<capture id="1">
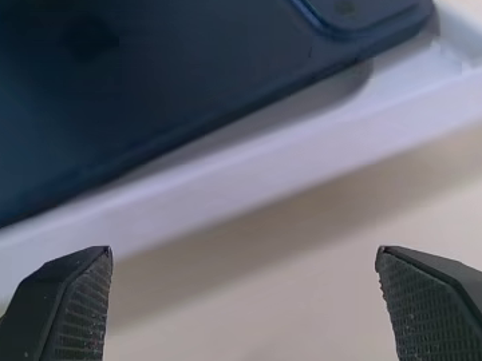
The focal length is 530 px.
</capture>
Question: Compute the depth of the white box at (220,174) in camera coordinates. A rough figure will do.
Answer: That's 13 cm.

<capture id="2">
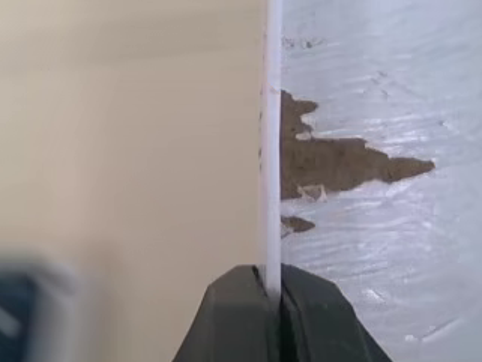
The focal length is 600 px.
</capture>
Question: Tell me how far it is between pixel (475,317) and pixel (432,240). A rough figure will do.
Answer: Looks like 2 cm.

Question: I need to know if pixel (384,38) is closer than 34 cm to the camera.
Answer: Yep

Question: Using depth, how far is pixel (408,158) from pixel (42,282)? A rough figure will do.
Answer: About 11 cm, straight-line.

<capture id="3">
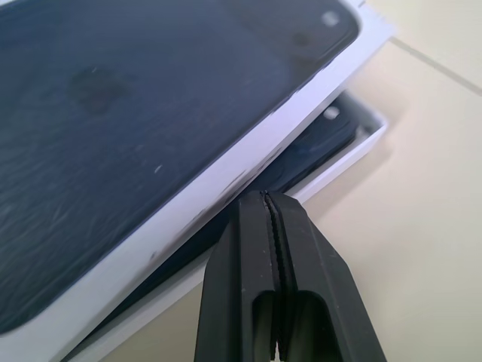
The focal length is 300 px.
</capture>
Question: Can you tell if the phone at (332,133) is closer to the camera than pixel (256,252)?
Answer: Nope

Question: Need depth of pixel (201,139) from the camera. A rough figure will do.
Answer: Approximately 9 cm.

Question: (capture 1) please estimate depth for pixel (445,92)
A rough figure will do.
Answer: Roughly 15 cm.

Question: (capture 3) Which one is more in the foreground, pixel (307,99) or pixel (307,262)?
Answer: Pixel (307,262), it seems.

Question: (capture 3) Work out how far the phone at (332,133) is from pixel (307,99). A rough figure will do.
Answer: About 4 cm apart.

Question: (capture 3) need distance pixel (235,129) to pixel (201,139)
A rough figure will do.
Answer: 1 cm or so.

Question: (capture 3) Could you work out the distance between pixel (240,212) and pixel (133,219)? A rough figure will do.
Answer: Roughly 3 cm in a straight line.

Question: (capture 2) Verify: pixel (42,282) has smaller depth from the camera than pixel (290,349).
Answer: Nope

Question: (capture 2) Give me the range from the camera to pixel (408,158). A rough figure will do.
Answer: Somewhere near 13 cm.

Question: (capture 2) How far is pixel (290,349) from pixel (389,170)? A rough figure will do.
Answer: Estimated: 7 cm.

